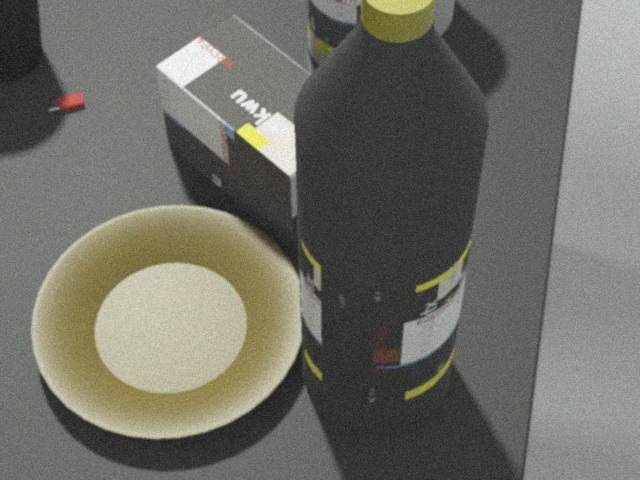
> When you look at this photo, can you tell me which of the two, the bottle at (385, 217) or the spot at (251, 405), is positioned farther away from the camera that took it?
spot at (251, 405)
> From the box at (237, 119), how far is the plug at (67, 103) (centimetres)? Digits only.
16.3
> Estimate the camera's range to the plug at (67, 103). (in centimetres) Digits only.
89.0
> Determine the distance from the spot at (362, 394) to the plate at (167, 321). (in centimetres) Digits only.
14.5
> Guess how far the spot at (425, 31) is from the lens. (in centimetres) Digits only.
52.6
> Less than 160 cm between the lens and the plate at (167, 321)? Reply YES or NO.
YES
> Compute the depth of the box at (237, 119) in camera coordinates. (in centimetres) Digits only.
78.6
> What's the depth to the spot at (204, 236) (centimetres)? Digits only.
81.6
